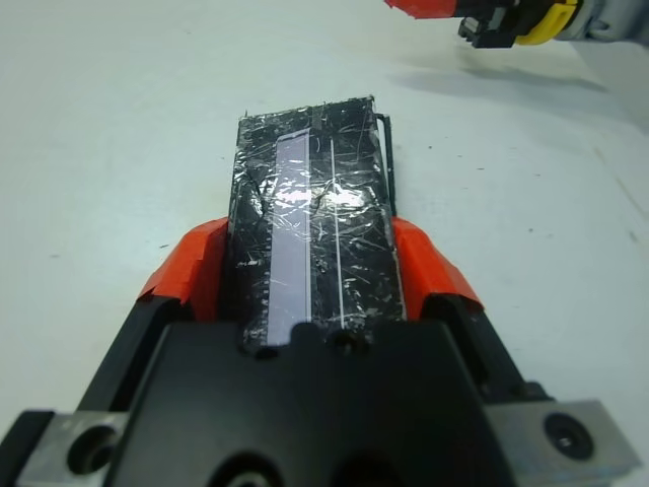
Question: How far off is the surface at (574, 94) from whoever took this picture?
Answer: 23.2 cm

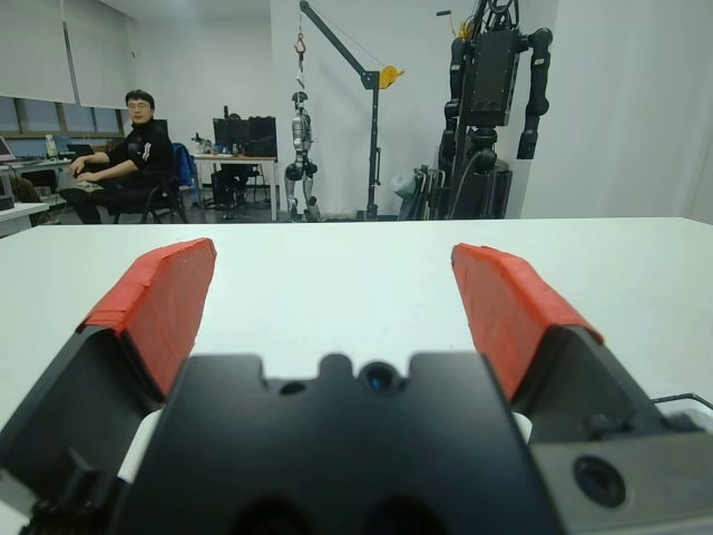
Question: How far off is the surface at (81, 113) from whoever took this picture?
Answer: 363.1 cm

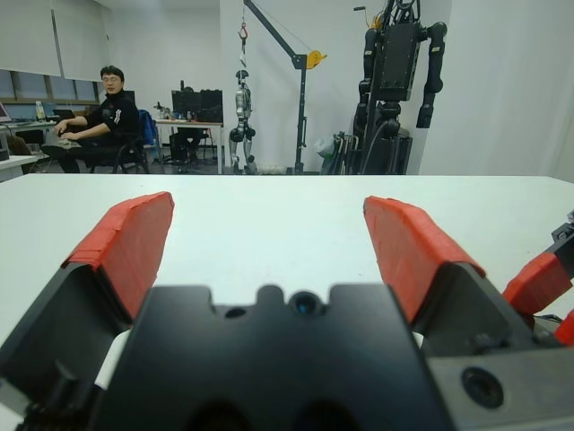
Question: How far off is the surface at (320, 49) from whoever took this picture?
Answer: 265.2 cm

